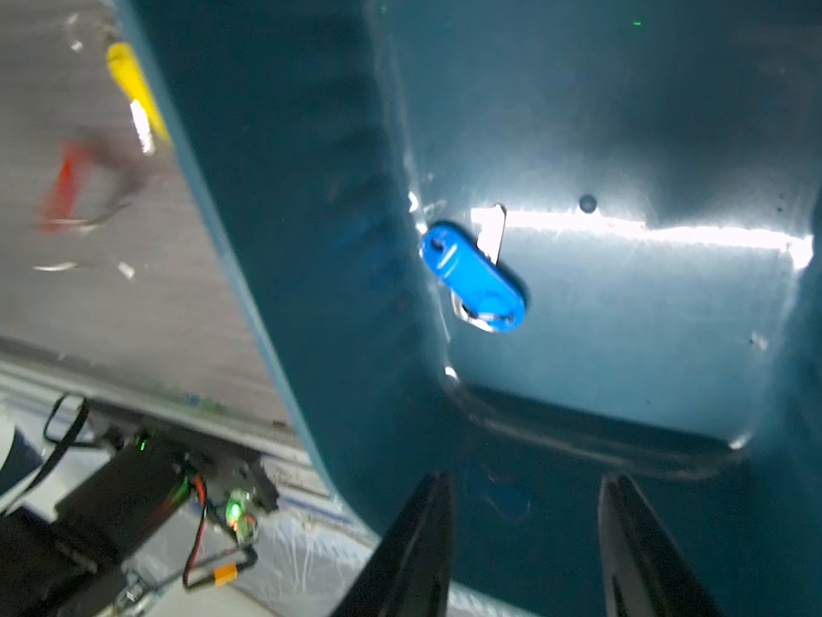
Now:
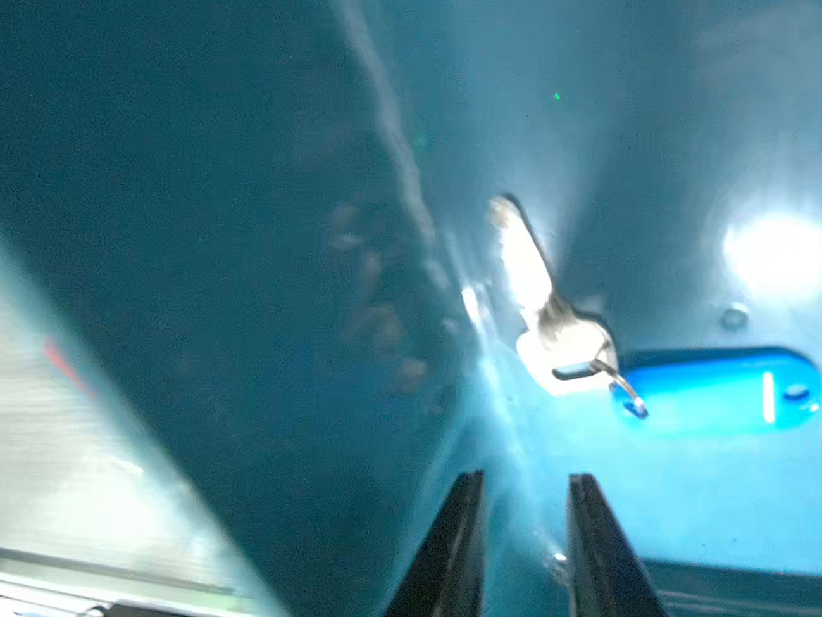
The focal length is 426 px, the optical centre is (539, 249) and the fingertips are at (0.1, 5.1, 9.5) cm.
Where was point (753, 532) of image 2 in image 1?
[590, 378]
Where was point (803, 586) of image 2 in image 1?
[619, 428]
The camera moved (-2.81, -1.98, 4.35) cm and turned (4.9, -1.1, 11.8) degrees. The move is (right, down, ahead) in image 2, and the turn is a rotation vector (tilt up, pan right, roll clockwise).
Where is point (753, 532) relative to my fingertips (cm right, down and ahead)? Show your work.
Same point in image 1: (590, 378)
Lens distortion: small
With the camera's turn undone = (590, 378) rotated by (-4.9, 1.1, -11.8) degrees = (630, 405)
Shift in y = 405 - 532 = -127 px
Pixels from centre = 405 - 249 = 156 px
Depth = (focal length * move down - pixels from centre * move ahead) / shift = (426 * (-1.98) - 156 * 4.35) / (-127) = (-843.48 - 678.6) / (-127) = -1522.08 / (-127) = 12.0 cm
Right of the camera ~ 6.1 cm
Down from the camera ~ 7.4 cm
Offset = (right, down, depth) - fingertips = (6.1, 7.4, 12.0) - (0.1, 5.1, 9.5) = (6.0, 2.3, 2.5) cm
Between the fingers? no
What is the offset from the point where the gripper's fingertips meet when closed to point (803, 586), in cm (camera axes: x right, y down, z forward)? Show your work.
Same point in image 1: (619, 428)
Lens distortion: small
With the camera's turn undone = (619, 428) rotated by (-4.9, 1.1, -11.8) degrees = (671, 451)
Shift in y = 451 - 586 = -135 px
Pixels from centre = 451 - 249 = 202 px
Depth = (focal length * move down - pixels from centre * move ahead) / shift = (426 * (-1.98) - 202 * 4.35) / (-135) = (-843.48 - 878.7) / (-135) = -1722.18 / (-135) = 12.8 cm
Right of the camera ~ 8.0 cm
Down from the camera ~ 9.5 cm
Offset = (right, down, depth) - fingertips = (8.0, 9.5, 12.8) - (0.1, 5.1, 9.5) = (7.9, 4.4, 3.3) cm
Between the fingers? no
